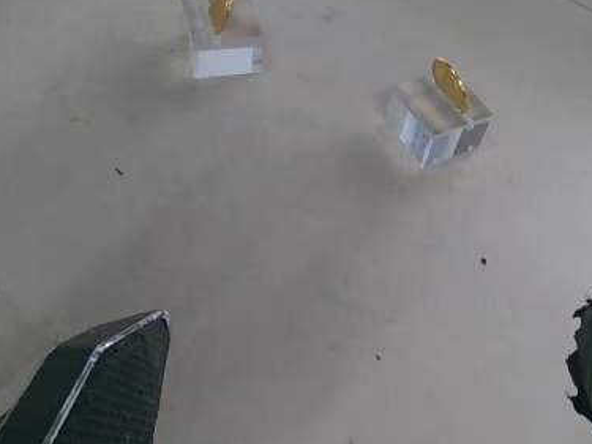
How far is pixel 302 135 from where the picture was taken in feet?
0.859

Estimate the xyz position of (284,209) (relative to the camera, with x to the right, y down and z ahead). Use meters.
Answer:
(-0.004, -0.005, 0.236)

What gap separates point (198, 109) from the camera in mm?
265

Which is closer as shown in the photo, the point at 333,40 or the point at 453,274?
the point at 453,274

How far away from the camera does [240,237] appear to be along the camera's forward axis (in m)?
0.225

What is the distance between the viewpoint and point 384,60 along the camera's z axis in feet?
0.978

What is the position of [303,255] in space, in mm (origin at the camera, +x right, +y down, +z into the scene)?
(3, 12, 223)

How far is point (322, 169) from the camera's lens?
0.822 feet

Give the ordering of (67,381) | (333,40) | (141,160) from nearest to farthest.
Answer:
(67,381)
(141,160)
(333,40)

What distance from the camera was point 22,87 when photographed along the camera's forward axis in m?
0.262

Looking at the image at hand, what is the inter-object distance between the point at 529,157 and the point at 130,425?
227mm

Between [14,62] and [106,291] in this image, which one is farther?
[14,62]

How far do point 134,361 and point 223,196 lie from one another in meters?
0.152

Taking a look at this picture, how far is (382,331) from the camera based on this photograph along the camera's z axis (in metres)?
0.204

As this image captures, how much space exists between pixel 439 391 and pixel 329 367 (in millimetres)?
35

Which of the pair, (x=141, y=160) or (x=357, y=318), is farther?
(x=141, y=160)

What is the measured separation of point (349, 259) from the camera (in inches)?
8.80

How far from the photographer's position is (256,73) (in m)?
0.283

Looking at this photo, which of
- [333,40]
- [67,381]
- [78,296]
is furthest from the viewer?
[333,40]

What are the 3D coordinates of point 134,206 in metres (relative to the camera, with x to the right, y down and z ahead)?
(-0.058, -0.005, 0.229)

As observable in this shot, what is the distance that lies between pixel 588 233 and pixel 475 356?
0.080 meters

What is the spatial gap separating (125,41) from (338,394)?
0.188 m

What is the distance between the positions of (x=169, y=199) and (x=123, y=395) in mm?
157
